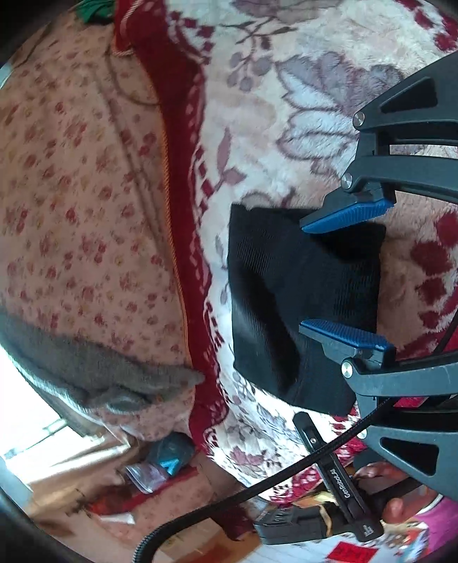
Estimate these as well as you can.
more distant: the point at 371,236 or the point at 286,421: the point at 286,421
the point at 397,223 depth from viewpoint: 0.137 m
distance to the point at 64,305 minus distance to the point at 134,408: -0.149 m
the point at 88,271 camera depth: 0.380 m
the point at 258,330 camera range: 0.196 m
